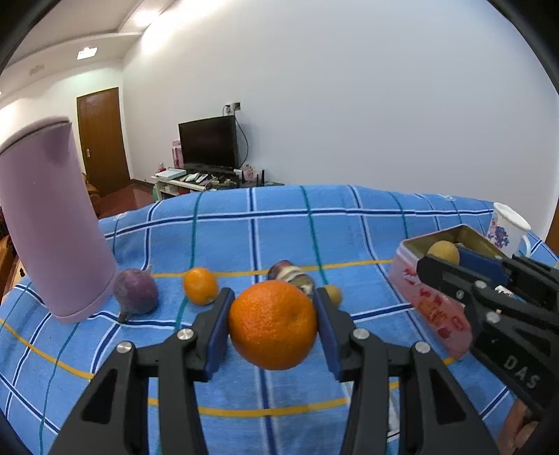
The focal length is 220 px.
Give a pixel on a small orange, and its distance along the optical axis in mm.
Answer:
[200, 285], 201 mm

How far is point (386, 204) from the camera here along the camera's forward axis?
302mm

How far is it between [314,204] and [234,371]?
23.4 centimetres

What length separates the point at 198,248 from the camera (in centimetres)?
26.2

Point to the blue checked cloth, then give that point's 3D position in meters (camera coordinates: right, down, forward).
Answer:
(280, 224), at (0.009, -0.020, 0.282)

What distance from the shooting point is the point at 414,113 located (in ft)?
2.743

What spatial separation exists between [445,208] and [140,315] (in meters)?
0.503

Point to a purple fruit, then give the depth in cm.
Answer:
[135,292], 17.2 cm

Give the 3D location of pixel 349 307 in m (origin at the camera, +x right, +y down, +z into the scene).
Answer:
(0.079, 0.070, 0.203)

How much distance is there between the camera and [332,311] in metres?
0.094

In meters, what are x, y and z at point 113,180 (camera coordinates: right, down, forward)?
(-3.075, -1.140, 3.168)

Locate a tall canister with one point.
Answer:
(52, 224)

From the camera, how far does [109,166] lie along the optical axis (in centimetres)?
299.9

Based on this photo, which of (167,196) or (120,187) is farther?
(120,187)

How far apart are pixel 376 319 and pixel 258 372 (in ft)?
0.410

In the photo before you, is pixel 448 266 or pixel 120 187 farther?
pixel 120 187

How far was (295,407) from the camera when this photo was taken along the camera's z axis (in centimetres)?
12.0

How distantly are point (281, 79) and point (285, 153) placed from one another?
56.6cm

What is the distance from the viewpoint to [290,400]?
125mm

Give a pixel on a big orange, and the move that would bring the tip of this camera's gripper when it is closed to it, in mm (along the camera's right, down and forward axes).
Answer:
[273, 324], offset (0, 2, -43)

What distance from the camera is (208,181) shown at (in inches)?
65.07

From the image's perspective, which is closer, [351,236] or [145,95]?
[351,236]
